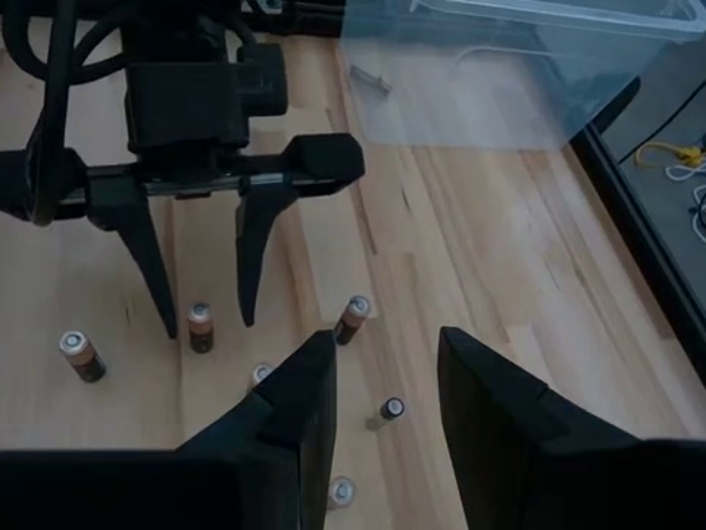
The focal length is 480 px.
**Question:** Now find how far the spot at pixel (393, 326) is from the spot at pixel (15, 75).
A: 155 centimeters B: 35 centimeters C: 94 centimeters D: 58 centimeters
**Answer:** B: 35 centimeters

**Question:** Tell me the distance from the viewpoint to the spot at pixel (393, 326).
A: 13 centimeters B: 34 centimeters C: 21 centimeters
**Answer:** B: 34 centimeters

**Question:** What's the depth to the spot at pixel (309, 304)?
A: 83 centimeters B: 33 centimeters C: 21 centimeters D: 52 centimeters
**Answer:** B: 33 centimeters

**Question:** Estimate how far from the lens the spot at pixel (328, 170) is.
A: 4 centimeters B: 7 centimeters C: 14 centimeters D: 26 centimeters
**Answer:** D: 26 centimeters

**Question:** Kindly provide the distance between the spot at pixel (328, 170) and the spot at pixel (309, 304).
A: 11 centimeters B: 25 centimeters C: 16 centimeters
**Answer:** A: 11 centimeters

